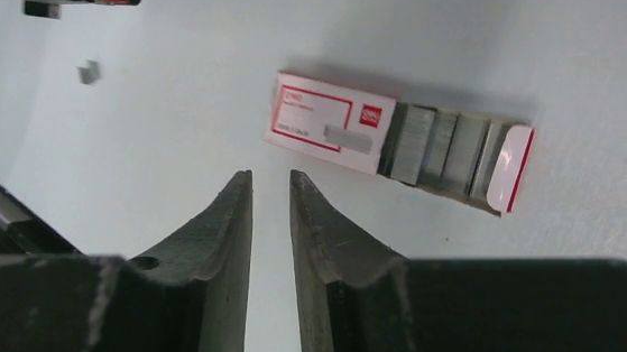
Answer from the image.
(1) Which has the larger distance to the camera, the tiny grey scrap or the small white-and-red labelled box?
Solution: The tiny grey scrap
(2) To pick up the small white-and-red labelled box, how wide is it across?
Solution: 4 cm
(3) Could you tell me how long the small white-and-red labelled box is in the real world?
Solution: 12 cm
